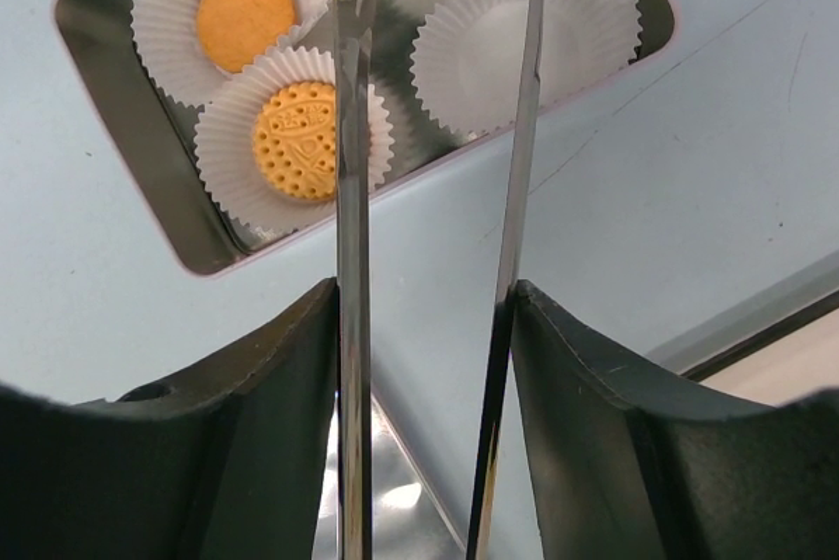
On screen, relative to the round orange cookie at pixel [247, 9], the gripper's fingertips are lower.
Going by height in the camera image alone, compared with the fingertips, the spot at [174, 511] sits lower.
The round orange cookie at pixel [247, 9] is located 5.8 inches from the end effector's fingertips.
